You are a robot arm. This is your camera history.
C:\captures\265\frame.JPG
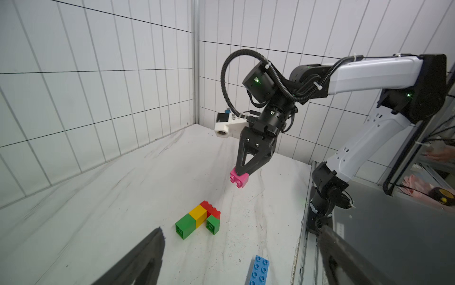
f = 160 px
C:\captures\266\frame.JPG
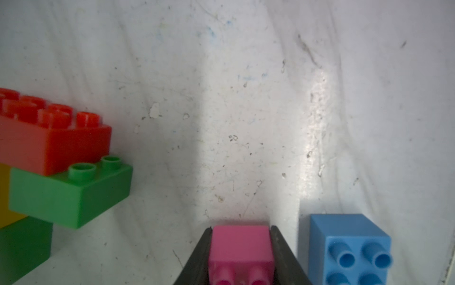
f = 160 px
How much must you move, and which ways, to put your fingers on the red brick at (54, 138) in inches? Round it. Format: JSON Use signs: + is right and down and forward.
{"right_in": -3, "down_in": -2, "forward_in": 0}
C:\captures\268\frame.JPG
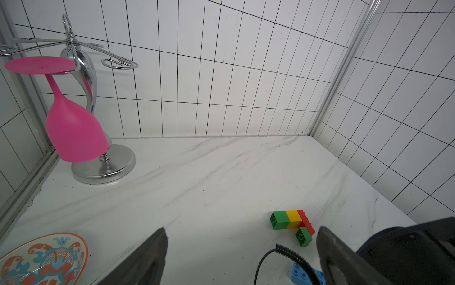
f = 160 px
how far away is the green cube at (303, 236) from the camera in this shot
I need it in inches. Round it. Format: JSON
{"value_in": 16}
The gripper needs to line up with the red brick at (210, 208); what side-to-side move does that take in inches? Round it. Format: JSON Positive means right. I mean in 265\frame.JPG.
{"right_in": -3}
